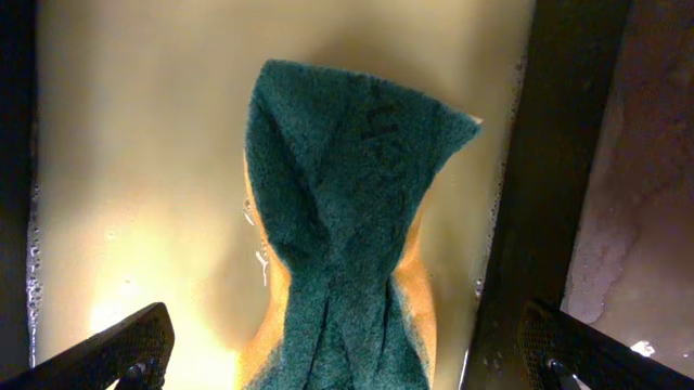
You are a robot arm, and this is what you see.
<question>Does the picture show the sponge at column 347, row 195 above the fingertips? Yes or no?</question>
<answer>yes</answer>
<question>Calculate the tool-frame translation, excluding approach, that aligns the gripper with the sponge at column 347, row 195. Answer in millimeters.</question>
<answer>right: 1 mm / up: 29 mm</answer>
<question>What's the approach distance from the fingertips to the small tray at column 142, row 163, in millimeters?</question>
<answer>roughly 54 mm</answer>
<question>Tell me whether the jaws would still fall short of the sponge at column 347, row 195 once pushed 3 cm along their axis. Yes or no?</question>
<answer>no</answer>
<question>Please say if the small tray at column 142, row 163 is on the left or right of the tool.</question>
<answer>left</answer>
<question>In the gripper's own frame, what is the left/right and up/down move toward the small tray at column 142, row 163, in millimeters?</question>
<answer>left: 77 mm / up: 25 mm</answer>
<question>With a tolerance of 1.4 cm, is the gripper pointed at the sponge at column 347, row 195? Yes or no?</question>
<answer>no</answer>
